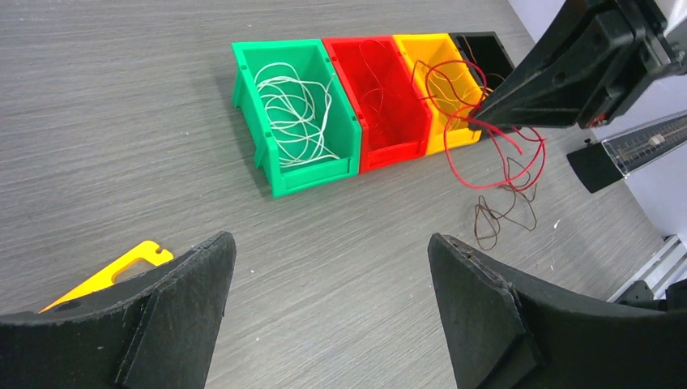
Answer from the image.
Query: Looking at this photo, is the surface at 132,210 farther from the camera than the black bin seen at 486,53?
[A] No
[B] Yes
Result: [A]
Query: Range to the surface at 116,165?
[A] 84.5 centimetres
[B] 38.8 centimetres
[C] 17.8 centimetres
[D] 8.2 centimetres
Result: [B]
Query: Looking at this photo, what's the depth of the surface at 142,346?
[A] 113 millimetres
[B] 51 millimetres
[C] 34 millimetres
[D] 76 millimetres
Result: [D]
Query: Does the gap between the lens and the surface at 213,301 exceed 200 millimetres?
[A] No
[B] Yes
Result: [A]
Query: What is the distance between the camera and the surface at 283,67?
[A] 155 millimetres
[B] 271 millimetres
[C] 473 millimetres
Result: [C]
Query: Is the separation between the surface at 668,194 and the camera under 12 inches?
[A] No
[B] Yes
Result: [A]
